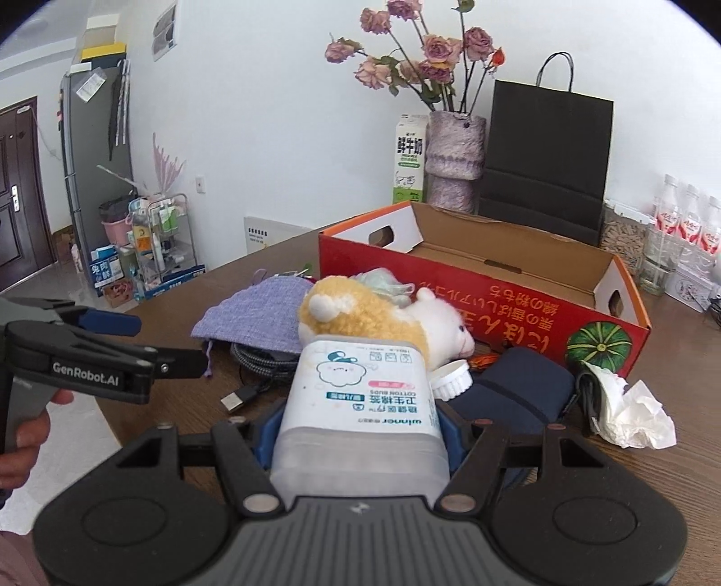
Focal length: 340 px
Question: Of pixel (468, 535) and pixel (157, 249), which one is farther from the camera?
Answer: Pixel (157, 249) is farther.

Question: Quick one: pixel (84, 409) or pixel (244, 482), which is farther out from the camera?
Answer: Farther: pixel (84, 409)

Question: Which one is more in the foreground, pixel (512, 457) or pixel (532, 308)?
Answer: Pixel (512, 457) is closest.

